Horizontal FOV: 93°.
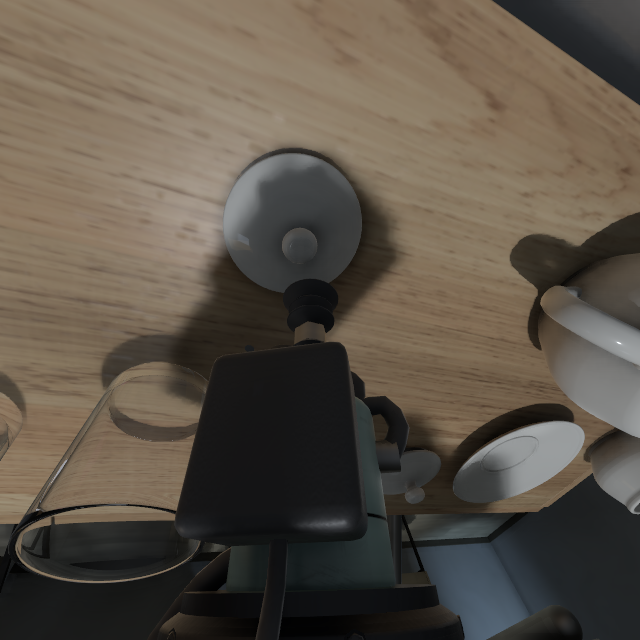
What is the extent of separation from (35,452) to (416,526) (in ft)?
9.820

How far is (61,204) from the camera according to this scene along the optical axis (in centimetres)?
14.0

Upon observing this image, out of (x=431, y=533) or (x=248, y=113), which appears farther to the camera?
(x=431, y=533)

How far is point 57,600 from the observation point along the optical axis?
171.4cm

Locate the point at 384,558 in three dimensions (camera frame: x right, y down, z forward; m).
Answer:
(0.014, 0.053, 0.067)

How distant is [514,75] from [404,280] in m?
0.112

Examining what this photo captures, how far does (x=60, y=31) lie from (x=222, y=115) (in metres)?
0.059

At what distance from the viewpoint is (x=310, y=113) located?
138 mm

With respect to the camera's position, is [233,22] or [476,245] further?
[476,245]

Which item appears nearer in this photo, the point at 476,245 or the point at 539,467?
the point at 476,245

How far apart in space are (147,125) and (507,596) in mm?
3834

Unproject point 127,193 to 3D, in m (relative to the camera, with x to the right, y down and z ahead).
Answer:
(-0.091, -0.060, 0.143)

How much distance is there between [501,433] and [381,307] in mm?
234

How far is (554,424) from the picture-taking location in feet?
0.961

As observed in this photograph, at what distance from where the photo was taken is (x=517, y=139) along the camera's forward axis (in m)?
0.160

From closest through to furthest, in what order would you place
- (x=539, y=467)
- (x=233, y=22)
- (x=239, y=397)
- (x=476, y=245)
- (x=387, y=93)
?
(x=239, y=397), (x=233, y=22), (x=387, y=93), (x=476, y=245), (x=539, y=467)

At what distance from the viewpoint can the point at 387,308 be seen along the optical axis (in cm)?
20.6

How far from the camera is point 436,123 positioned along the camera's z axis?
149 mm

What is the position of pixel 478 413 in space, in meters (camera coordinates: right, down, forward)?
(0.156, 0.092, 0.295)

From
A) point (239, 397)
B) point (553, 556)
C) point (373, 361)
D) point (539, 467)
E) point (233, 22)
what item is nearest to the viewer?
point (239, 397)

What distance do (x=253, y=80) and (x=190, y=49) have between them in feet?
0.083

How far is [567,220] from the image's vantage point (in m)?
0.193

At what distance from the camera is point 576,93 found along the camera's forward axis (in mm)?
153
